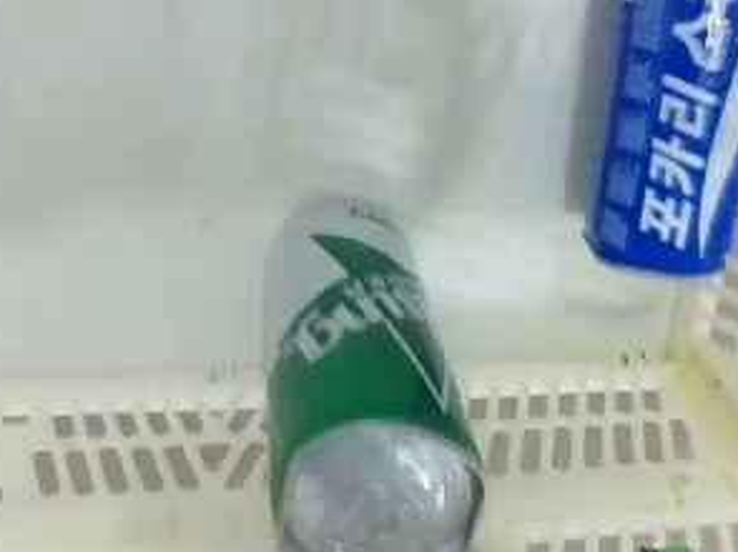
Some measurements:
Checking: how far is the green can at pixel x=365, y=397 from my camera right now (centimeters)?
20.7 cm
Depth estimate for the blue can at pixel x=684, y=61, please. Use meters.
0.248 m
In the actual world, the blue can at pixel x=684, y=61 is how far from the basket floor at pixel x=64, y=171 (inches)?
8.0 in
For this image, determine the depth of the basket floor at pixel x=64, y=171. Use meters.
0.297 m
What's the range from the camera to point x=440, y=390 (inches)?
8.6 in
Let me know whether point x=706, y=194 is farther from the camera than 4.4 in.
yes
